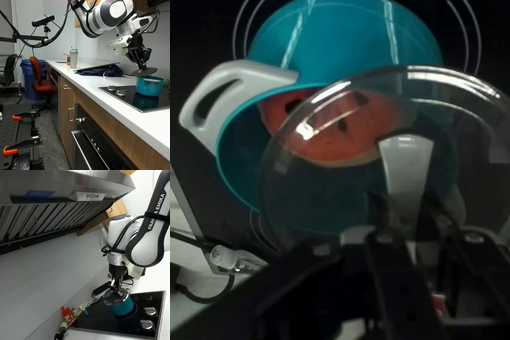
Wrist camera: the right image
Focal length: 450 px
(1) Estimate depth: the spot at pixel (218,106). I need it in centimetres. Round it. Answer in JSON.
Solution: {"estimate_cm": 18}
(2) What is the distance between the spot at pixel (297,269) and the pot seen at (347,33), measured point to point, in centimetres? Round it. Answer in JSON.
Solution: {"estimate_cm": 12}
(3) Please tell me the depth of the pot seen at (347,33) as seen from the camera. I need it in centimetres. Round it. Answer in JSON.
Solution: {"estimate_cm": 19}
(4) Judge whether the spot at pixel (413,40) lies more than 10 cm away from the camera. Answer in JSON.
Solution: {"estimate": true}
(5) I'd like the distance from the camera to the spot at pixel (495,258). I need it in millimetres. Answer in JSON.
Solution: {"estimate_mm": 118}
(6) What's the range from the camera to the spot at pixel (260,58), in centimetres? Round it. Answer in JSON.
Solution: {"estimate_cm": 21}
